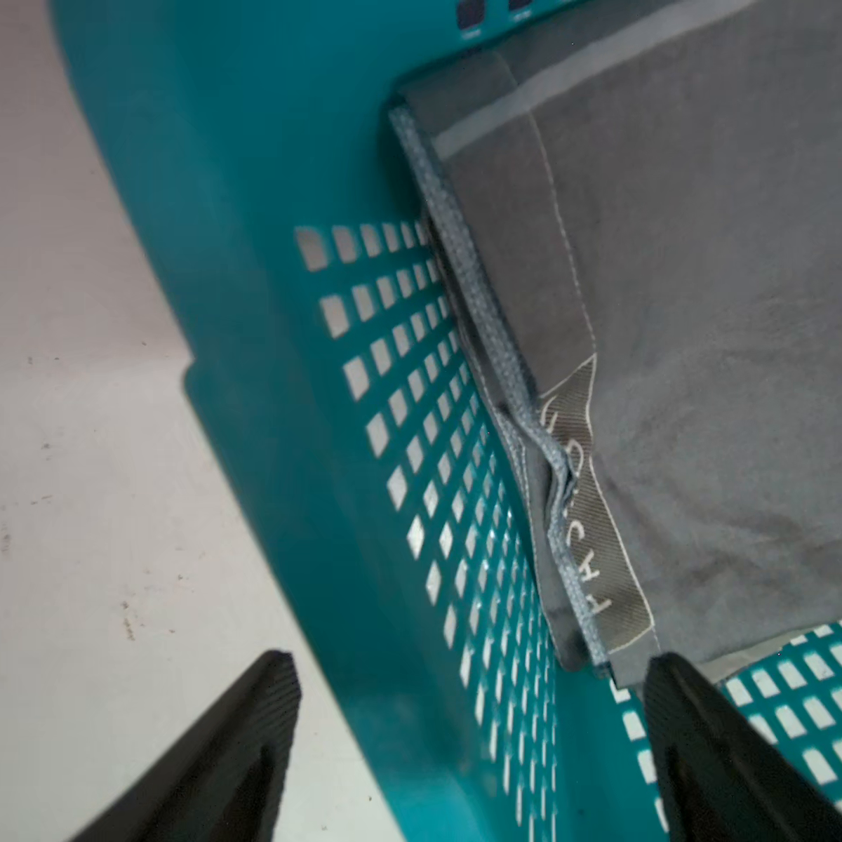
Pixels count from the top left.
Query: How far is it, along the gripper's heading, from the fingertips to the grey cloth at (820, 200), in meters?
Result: 0.093
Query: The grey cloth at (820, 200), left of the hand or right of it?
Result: right
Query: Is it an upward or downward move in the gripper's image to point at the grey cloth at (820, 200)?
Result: up
